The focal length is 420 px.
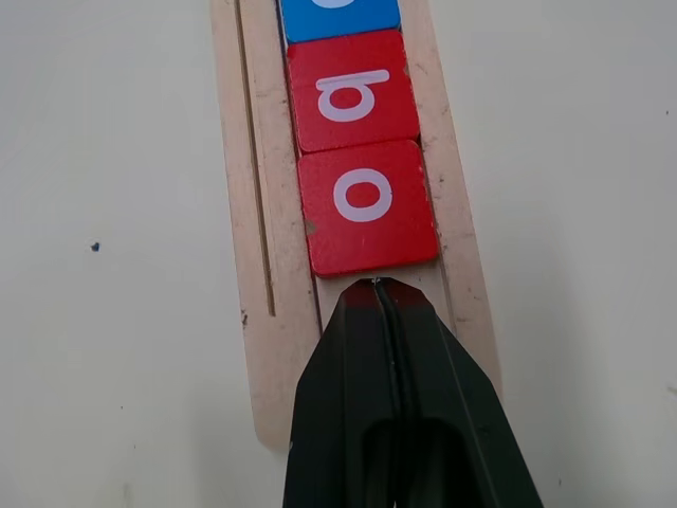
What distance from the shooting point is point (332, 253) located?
104 mm

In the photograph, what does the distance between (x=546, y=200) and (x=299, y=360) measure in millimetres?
80

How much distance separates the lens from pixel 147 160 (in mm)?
118

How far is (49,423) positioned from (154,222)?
6.0 centimetres

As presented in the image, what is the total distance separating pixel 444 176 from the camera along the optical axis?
11.2 cm

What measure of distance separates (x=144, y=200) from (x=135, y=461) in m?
0.070

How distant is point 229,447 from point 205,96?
0.097 m

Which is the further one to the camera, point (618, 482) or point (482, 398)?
point (618, 482)

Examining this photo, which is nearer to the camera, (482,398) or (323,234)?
(482,398)

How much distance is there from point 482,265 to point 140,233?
0.310ft

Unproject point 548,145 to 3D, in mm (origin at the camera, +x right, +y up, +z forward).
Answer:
(60, 30, 117)

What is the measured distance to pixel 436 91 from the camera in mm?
115

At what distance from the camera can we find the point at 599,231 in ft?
0.372

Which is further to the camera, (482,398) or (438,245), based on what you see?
(438,245)

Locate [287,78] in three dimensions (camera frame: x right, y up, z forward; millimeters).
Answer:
(-13, 49, 116)

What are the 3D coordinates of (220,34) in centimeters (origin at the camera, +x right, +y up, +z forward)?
(-3.3, 6.4, 12.0)

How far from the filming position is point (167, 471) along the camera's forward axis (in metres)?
0.107

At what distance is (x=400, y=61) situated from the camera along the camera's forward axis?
0.112m

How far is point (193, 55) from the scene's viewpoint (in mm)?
122

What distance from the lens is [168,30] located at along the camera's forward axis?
0.404ft

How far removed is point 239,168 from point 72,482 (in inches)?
3.68
